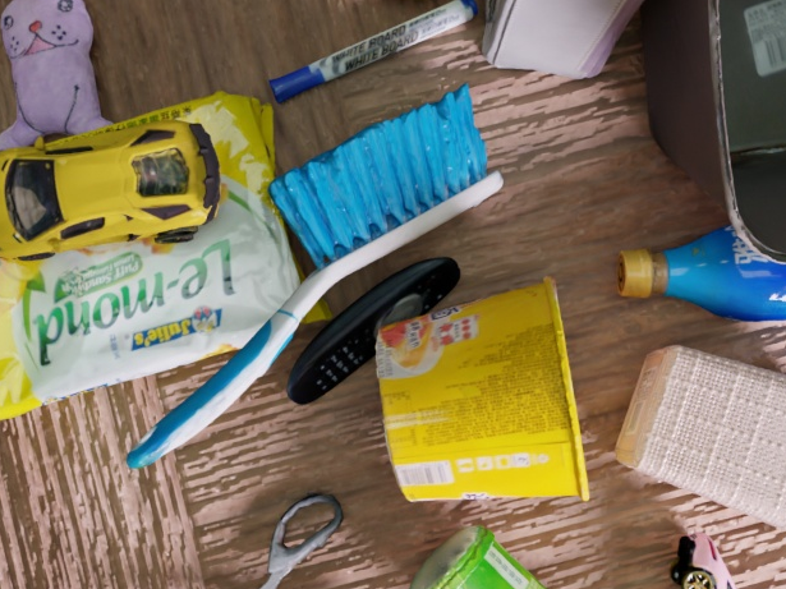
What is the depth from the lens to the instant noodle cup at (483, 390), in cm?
70.7
